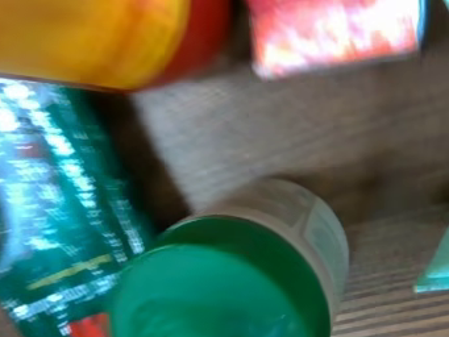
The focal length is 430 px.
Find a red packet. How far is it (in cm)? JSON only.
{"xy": [315, 33], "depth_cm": 13.7}
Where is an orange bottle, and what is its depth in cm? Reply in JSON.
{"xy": [115, 44], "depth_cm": 11.3}
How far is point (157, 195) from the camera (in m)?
0.208
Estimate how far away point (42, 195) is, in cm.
20.4
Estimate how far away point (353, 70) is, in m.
0.162
